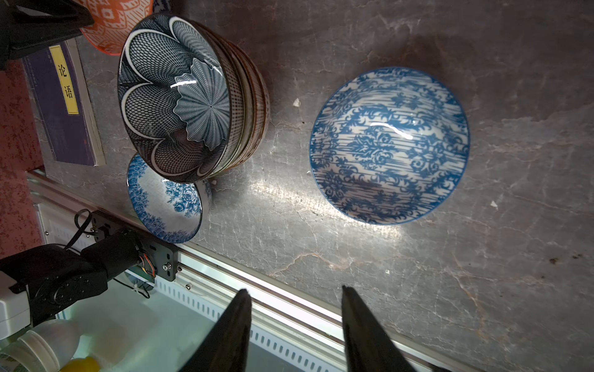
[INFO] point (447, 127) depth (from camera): 0.161 m
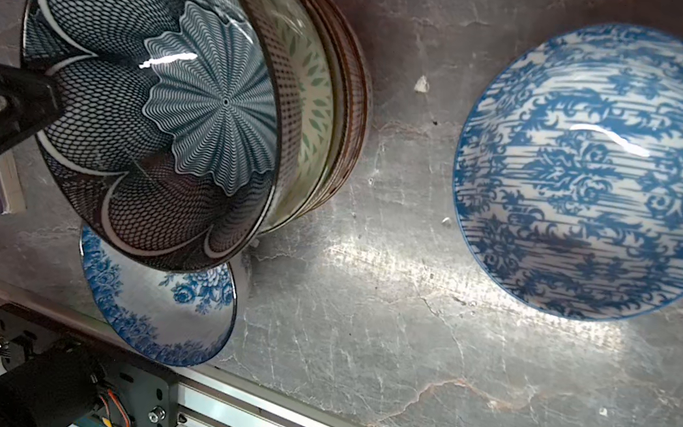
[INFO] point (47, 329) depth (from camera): 0.426 m
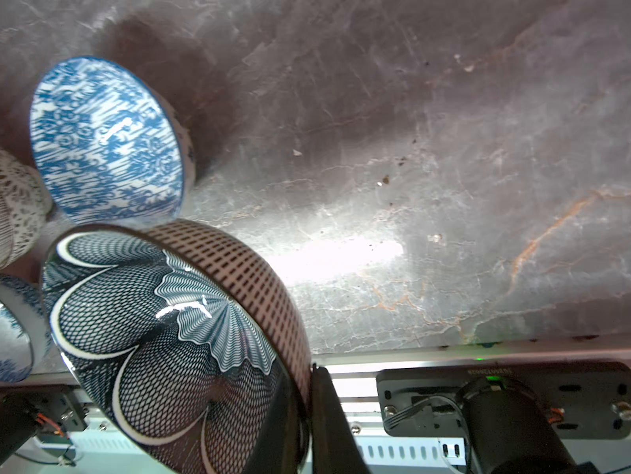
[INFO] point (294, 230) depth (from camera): 0.232 m
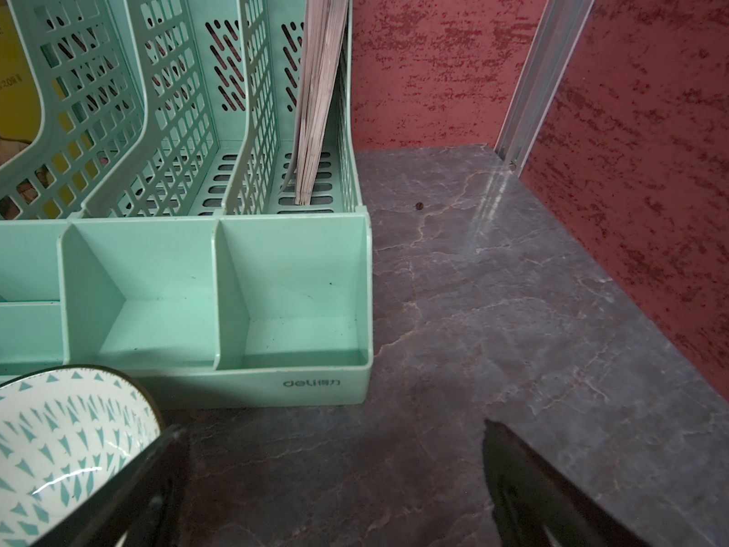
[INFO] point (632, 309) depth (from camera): 0.262 m
